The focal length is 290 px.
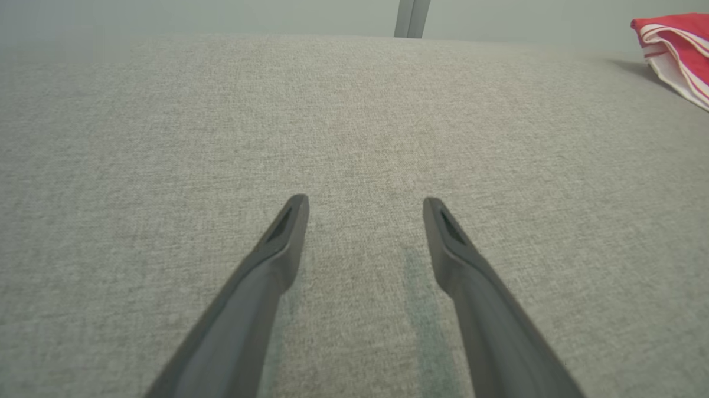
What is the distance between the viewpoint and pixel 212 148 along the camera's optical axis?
0.476 feet

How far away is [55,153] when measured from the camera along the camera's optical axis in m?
0.13

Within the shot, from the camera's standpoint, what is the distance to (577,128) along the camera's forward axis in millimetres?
187

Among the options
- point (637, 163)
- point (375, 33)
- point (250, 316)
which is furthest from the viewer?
point (375, 33)

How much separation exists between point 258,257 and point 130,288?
2.30 inches

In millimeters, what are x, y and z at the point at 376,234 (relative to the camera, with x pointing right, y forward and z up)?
(9, 120, -15)

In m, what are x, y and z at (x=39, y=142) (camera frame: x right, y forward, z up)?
(-0.161, 0.138, 0.028)

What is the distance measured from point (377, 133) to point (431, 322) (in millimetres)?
104

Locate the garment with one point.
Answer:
(688, 52)

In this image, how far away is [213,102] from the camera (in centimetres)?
17.2

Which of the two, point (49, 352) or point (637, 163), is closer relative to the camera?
point (49, 352)

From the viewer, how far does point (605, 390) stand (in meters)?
0.09

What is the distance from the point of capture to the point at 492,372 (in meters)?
0.06

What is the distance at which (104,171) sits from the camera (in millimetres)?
129

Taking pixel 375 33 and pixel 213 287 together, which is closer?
pixel 213 287

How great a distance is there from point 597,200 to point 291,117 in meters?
0.17

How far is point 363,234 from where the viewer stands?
0.393 ft

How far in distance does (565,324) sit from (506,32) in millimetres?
727
